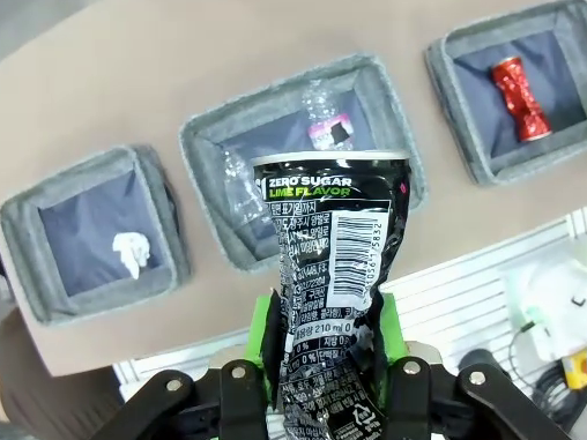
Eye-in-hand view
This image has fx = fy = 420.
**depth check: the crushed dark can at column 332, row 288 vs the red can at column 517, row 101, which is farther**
red can

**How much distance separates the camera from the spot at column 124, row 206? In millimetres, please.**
626

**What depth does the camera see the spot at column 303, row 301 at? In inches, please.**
5.0

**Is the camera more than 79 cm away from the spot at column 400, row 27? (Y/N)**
N.

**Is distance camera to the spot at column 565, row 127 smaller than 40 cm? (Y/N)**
N.

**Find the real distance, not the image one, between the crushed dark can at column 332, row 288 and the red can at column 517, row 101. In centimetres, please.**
54.6

